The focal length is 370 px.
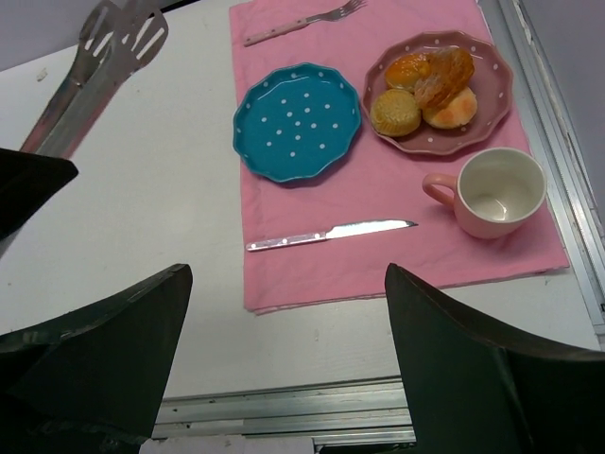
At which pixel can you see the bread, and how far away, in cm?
(396, 111), 47.9 cm

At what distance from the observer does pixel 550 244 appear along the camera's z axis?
1.383 ft

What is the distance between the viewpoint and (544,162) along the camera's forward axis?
47.8cm

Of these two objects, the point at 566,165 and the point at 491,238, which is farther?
the point at 566,165

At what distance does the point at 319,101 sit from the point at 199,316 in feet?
1.191

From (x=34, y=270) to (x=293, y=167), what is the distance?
0.487 m

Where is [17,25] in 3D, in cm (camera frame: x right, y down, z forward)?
(-56.3, -40.9, 72.5)

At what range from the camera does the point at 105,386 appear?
85 millimetres

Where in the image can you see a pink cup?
[496, 194]

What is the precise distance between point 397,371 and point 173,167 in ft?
1.504

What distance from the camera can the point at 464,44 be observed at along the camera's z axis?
517 mm

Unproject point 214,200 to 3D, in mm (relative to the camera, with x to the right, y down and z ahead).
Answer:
(-137, -50, 573)

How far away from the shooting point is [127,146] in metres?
0.651

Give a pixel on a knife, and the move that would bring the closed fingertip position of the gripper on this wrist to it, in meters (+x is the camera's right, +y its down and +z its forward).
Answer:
[326, 234], offset (0.039, -0.015, 0.358)

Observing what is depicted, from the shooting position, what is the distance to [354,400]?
1.473 ft

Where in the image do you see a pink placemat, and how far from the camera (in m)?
(378,256), 0.480 m

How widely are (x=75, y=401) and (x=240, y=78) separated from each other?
623 millimetres

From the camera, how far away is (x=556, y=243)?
16.52 inches

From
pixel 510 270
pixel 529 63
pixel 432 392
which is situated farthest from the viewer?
pixel 529 63

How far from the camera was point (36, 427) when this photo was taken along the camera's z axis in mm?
66

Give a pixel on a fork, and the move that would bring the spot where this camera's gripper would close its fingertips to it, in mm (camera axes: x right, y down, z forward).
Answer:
(302,21), offset (7, -370, 466)

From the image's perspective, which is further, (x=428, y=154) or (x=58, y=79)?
(x=58, y=79)
